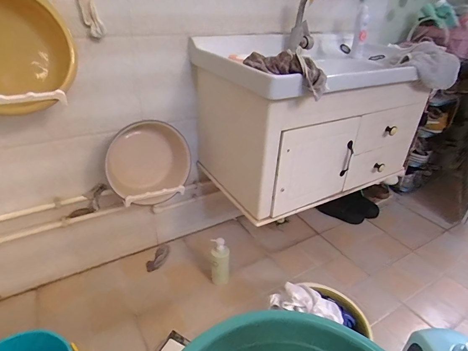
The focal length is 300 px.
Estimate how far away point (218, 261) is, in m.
1.155
